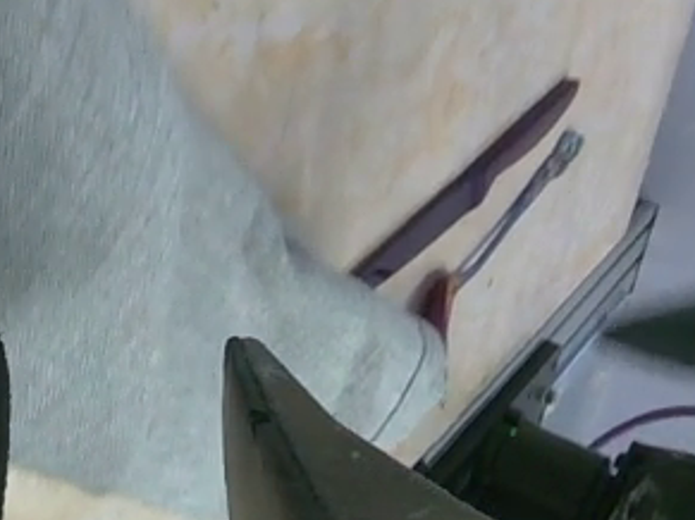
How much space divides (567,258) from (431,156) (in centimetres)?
28.5

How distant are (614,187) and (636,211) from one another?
141mm

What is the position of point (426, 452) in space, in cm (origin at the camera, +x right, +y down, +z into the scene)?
(3.7, 9.8, 55.4)

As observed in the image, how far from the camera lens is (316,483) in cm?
9.4

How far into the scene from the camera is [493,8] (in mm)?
406

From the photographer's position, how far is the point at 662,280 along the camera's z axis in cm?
89.1

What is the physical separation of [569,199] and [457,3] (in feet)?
0.885

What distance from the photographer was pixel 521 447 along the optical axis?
605 mm

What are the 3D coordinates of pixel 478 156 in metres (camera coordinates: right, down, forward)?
(0.052, -0.044, 0.455)

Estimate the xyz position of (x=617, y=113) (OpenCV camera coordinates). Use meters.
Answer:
(0.152, -0.086, 0.644)

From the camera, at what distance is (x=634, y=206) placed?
791mm

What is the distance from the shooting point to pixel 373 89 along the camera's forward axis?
339 mm

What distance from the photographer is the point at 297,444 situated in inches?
4.09

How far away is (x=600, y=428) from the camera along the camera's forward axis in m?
0.885

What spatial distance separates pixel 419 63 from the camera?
0.363 meters
